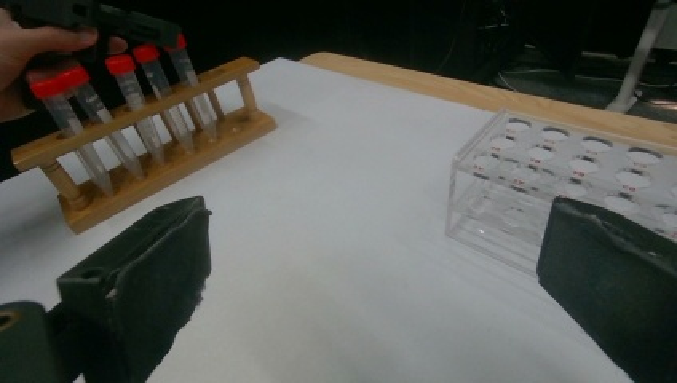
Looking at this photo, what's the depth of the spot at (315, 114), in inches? 17.8 inches.
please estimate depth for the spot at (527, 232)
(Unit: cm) 23.0 centimeters.
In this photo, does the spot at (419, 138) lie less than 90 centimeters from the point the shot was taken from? Yes.
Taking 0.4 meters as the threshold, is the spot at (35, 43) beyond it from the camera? No.
